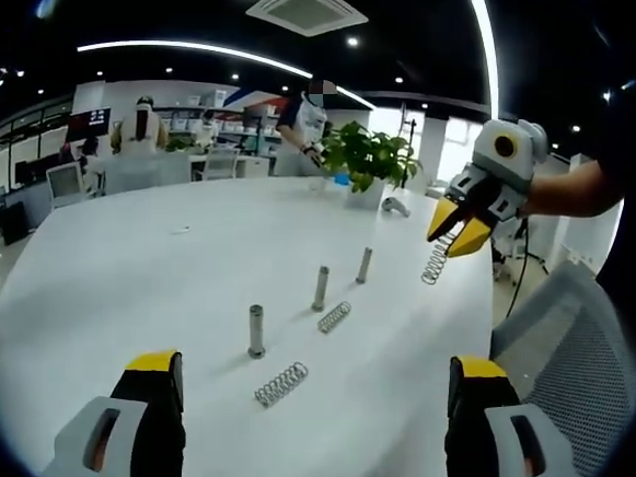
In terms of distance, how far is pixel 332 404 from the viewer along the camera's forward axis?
6.26 inches

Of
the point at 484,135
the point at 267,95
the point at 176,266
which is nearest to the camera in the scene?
the point at 484,135

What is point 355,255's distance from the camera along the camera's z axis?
45.4 centimetres

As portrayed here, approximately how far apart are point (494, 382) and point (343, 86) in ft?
19.76

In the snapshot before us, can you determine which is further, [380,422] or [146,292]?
[146,292]

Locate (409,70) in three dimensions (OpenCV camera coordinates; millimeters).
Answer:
(1705, -3233, 3298)

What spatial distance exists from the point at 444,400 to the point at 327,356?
0.431ft

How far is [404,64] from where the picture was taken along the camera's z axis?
3137mm

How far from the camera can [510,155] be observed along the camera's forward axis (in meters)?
0.16

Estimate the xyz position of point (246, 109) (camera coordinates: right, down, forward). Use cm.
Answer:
(-124.5, -225.3, 346.8)

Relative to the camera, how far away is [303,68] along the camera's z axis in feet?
13.30

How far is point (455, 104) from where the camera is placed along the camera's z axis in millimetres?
3740

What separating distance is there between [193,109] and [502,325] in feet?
16.52

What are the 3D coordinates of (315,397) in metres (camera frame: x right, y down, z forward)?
(-0.003, 0.136, 0.164)

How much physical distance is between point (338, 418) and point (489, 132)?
1.008 feet

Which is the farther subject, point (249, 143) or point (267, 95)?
point (267, 95)

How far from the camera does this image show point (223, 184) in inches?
38.75

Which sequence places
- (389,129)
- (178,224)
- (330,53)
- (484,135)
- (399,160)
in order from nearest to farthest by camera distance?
(484,135) < (178,224) < (399,160) < (330,53) < (389,129)

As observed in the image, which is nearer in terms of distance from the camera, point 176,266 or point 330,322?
point 330,322

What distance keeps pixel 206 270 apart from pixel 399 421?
32.0 cm

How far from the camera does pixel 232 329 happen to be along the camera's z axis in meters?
0.23

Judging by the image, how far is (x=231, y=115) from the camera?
13.296 feet

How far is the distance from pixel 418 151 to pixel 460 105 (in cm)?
155.6
